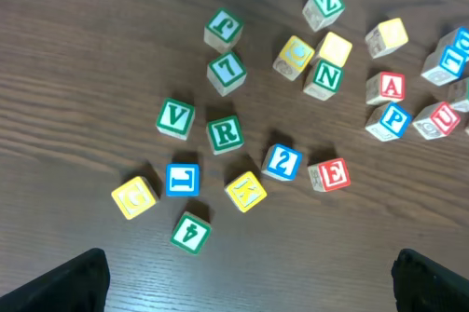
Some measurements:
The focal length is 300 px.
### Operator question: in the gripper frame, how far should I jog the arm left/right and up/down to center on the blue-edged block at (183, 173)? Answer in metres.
0.061 m to the left and 0.065 m down

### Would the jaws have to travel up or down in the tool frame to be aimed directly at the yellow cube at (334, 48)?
up

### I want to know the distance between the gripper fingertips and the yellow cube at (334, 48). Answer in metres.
0.292 m

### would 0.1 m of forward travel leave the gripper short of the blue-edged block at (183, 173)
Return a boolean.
true

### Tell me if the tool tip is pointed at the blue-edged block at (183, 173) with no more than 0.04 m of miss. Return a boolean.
false

